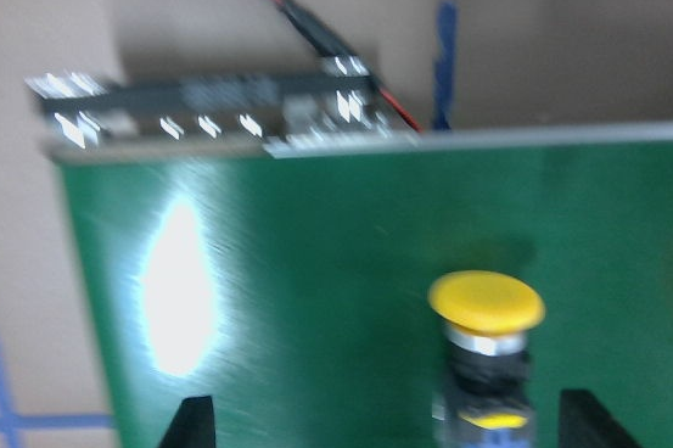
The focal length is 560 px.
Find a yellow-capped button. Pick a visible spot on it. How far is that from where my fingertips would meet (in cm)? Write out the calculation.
Where the fingertips would meet: at (381, 405), depth ~ 16.0 cm
Yellow-capped button: at (487, 303), depth ~ 20.7 cm
Ahead = object depth - fingertip depth = 20.7 - 16.0 = 4.7 cm
Right of the fingertips ~ 4.2 cm
Down from the fingertips ~ -2.1 cm
Distance = sqrt(ahead**2 + right**2 + down**2) = sqrt(4.7**2 + 4.2**2 + (-2.1)**2) = 6.6 cm
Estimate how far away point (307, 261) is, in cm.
22.0
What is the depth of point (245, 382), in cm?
23.5
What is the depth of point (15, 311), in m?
0.281
